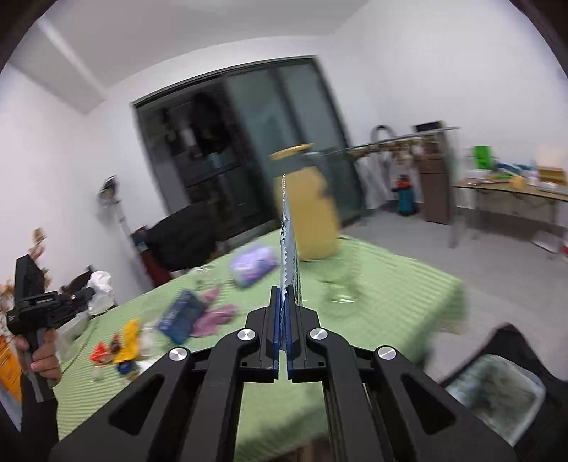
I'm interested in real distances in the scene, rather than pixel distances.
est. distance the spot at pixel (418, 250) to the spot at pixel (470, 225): 70 cm.
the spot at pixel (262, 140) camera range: 222 cm.
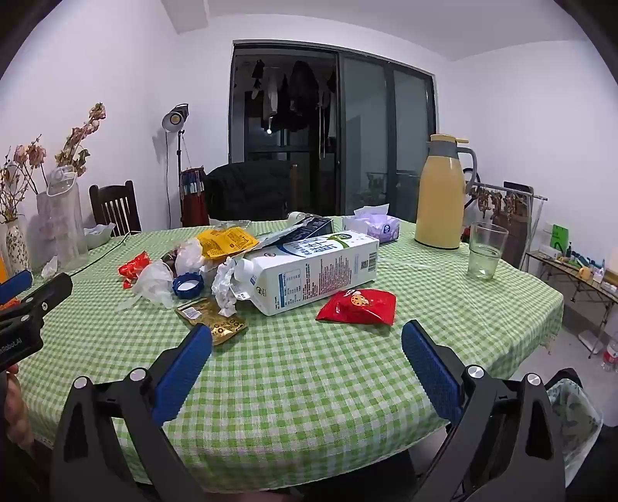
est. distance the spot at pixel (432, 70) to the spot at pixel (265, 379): 336 cm.
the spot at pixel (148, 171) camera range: 141 cm.
